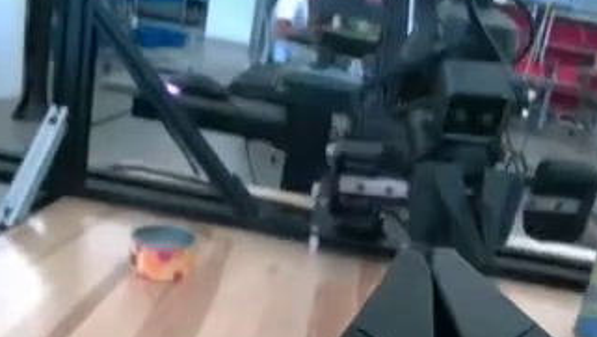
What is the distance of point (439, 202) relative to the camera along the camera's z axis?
1.296 ft

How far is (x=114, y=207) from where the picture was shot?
747 mm

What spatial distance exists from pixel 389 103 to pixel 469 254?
0.217 metres

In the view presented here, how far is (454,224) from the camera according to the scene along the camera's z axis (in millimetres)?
379

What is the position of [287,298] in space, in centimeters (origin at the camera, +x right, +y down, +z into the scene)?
(-0.9, 12.7, 58.7)

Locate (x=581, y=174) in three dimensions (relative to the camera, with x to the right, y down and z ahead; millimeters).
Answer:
(201, 4, 411)

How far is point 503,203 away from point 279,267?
319 mm

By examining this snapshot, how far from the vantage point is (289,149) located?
45.96 inches

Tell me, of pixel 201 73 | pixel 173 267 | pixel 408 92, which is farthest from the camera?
pixel 201 73

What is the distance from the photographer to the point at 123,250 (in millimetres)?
636

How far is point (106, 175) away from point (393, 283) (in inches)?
29.61

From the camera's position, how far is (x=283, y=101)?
1.189m

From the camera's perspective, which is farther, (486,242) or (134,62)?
(134,62)

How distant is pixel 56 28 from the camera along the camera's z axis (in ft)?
2.332

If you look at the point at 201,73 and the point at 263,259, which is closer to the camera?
the point at 263,259

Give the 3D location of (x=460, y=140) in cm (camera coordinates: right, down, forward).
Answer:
(11.6, -2.0, 42.3)

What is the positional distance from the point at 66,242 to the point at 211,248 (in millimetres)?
146

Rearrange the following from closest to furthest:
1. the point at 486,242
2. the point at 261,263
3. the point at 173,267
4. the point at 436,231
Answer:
the point at 486,242
the point at 436,231
the point at 173,267
the point at 261,263

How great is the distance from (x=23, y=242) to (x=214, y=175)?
0.715ft

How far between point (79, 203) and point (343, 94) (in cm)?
54.2

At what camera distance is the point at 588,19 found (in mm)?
4273

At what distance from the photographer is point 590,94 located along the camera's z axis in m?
4.362

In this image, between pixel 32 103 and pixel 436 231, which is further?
pixel 32 103
